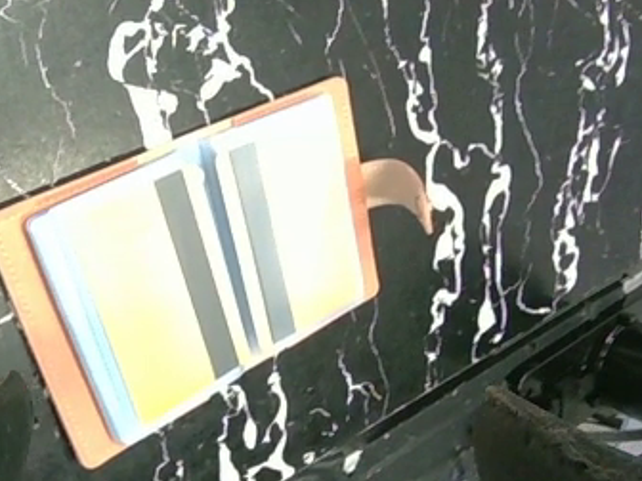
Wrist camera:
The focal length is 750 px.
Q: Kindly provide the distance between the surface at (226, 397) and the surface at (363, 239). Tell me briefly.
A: That's roughly 94 mm.
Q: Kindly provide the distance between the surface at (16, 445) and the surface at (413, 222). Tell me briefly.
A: That's roughly 263 mm.
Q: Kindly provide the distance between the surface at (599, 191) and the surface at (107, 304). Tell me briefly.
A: That's roughly 332 mm.
